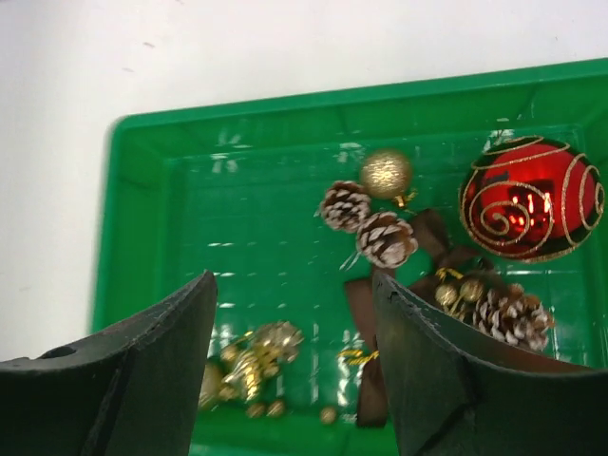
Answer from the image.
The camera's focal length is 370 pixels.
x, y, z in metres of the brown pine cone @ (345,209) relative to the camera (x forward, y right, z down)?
(0.263, 0.029, -0.015)
